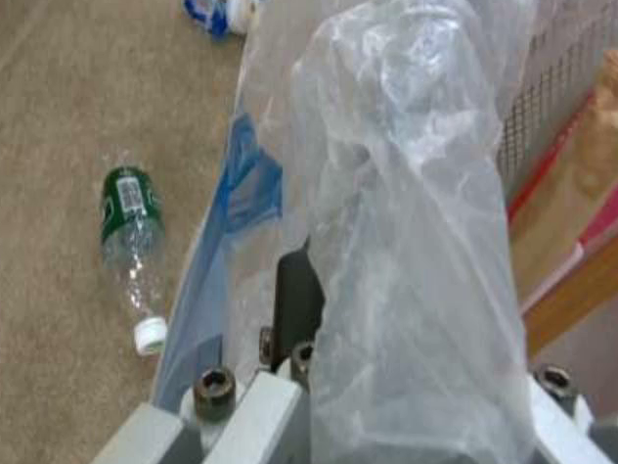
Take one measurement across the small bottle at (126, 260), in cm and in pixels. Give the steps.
Real size ≈ 5.4 cm
Endpoints: (104, 261), (163, 260)
Size in the image = √((163 − 104)² + (261 − 260)²) = 59 px
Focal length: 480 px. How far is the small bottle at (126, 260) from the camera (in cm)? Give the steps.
Distance = focal length × real size / size in the image = 480 × 5.4 / 59 = 43.9 cm
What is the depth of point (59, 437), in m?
0.418
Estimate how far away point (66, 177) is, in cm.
53.9
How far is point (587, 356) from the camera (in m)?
0.150
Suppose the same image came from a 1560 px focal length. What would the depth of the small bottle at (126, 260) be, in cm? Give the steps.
Distance = focal length × real size / size in the image = 1560 × 5.4 / 59 = 142.8 cm
